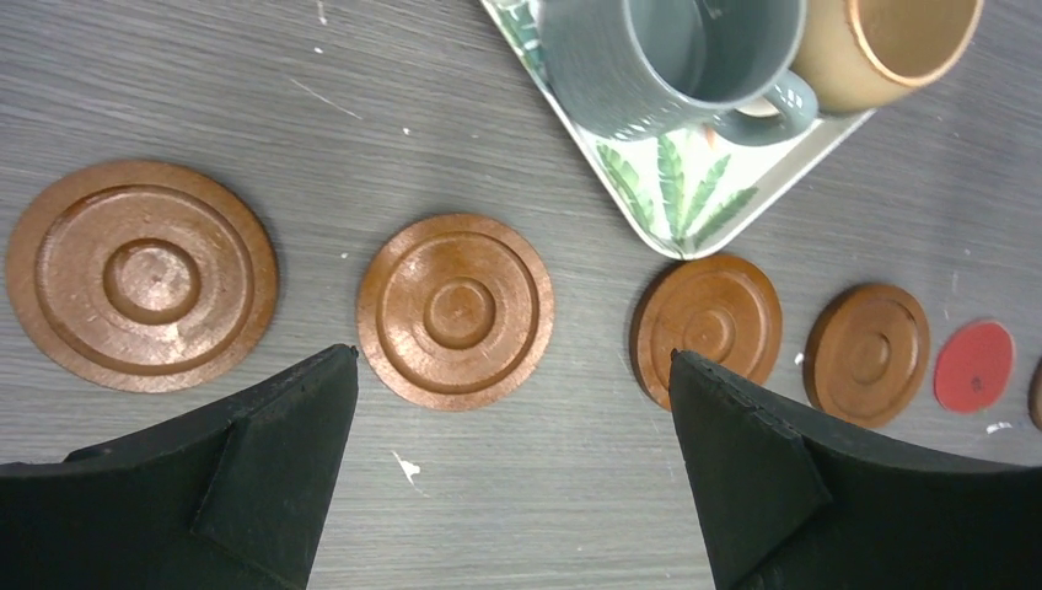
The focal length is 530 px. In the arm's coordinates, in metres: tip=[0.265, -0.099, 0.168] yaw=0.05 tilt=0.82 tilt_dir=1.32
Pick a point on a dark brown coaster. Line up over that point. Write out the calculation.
Dark brown coaster: at (710, 307)
Going straight down, the gripper lands at: (432, 305)
Gap right in the image ≈ 0.178 m
Gap up in the image ≈ -0.007 m
Image right, in the arm's axes = (cos(yaw), sin(yaw)) = (cos(0.05), sin(0.05)) = (0.999, 0.050)
Image up, in the arm's axes = (-sin(yaw), cos(yaw)) = (-0.050, 0.999)
Move = gap right * image right + gap up * image up = 0.178 * (0.999, 0.050) + (-0.007) * (-0.050, 0.999) = (0.178, 0.002) m
New position = tip + move = (0.265, -0.099) + (0.178, 0.002) = (0.443, -0.097) m
Length of the move = sqrt(0.178^2 + 0.002^2) = 0.178 m
Already lined up (within 0.02 m)? 0.178 >= 0.02, so no
